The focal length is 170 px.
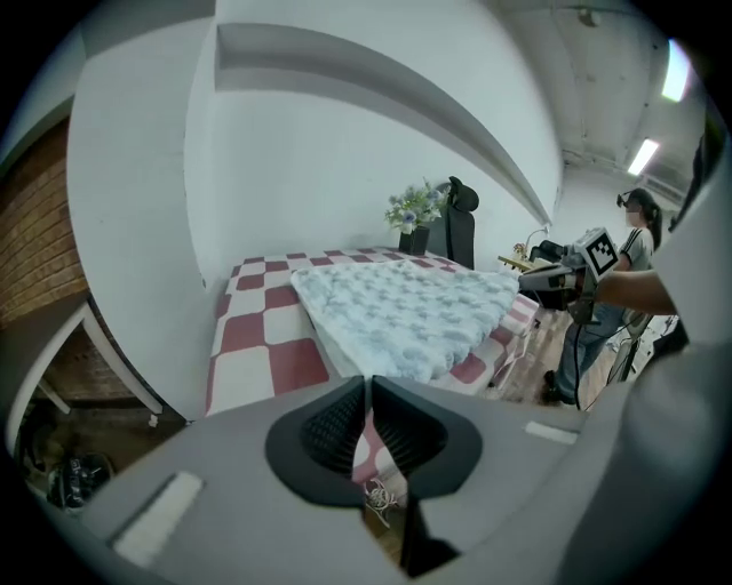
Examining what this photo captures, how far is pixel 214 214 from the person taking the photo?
1.387 ft

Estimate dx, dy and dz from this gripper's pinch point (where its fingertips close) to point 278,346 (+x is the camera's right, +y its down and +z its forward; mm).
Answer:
(-127, 23, 108)

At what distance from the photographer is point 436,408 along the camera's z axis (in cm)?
6.4

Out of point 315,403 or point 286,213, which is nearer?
point 315,403

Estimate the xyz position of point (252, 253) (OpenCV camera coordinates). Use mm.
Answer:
(-402, -139, 547)

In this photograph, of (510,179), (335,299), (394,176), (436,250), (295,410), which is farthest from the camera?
(510,179)

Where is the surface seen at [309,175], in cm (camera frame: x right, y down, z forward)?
(-19.4, -41.1, 52.5)

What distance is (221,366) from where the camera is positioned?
0.564 ft

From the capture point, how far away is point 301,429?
0.164ft

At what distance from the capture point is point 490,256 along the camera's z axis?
1.518 metres

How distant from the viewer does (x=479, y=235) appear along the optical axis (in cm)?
124.8

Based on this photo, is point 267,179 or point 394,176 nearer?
point 267,179

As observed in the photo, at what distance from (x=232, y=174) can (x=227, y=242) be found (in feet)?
0.745

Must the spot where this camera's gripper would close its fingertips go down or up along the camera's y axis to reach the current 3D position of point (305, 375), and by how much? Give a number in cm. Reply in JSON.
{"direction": "down", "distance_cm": 4.6}

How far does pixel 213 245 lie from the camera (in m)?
0.431

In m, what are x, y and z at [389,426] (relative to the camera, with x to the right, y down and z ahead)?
(0.014, 0.078, 0.084)

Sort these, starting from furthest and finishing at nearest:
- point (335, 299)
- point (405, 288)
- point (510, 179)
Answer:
1. point (510, 179)
2. point (405, 288)
3. point (335, 299)

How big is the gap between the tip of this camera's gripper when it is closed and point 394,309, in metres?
0.151

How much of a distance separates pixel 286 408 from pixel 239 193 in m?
0.642

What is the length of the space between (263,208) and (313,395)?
62.6cm

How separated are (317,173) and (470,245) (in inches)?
38.73

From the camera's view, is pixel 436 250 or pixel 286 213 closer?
pixel 286 213

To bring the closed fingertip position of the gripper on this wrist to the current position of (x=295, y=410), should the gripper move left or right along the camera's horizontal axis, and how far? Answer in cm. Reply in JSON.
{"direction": "left", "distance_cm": 3.8}

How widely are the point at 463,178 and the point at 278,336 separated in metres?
1.261

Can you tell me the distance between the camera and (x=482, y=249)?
1362 mm

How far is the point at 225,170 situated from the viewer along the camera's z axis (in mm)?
384

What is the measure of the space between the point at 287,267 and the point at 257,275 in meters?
0.087
